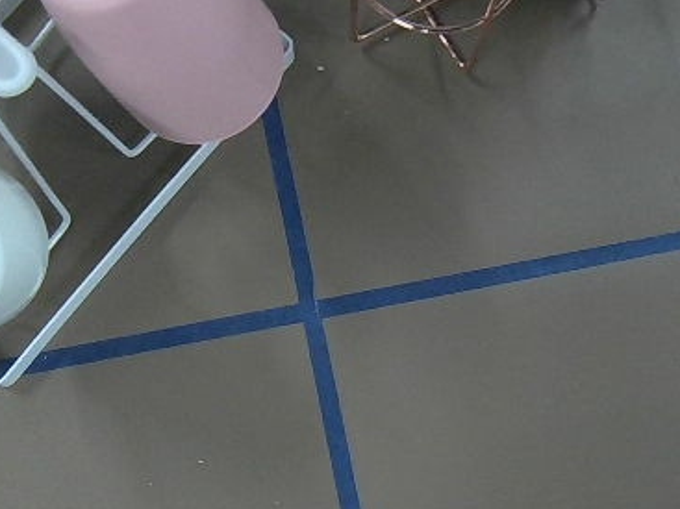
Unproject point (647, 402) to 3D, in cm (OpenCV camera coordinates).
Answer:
(15.5, 7.5, 42.4)

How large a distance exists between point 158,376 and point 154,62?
17.2cm

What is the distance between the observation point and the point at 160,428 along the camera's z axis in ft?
1.363

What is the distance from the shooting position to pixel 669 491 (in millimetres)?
414

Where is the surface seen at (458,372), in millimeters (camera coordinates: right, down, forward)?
(59, 59, 425)

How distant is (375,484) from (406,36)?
0.233m

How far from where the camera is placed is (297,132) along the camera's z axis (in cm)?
45.0

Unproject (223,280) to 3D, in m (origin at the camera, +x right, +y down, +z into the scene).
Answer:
(-0.058, 0.013, 0.432)

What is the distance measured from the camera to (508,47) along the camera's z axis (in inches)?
18.26

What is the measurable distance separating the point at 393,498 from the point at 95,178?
216 mm

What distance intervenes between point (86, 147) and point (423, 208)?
17.1 cm

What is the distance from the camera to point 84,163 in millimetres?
441

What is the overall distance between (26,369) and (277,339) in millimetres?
120

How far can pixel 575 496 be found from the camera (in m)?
0.412

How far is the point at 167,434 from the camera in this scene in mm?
415

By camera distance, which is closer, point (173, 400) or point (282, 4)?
point (173, 400)

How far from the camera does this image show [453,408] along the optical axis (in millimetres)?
421

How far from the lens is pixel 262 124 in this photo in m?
0.451

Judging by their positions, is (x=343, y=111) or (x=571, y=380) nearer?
(x=571, y=380)

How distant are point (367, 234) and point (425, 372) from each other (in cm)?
7.6
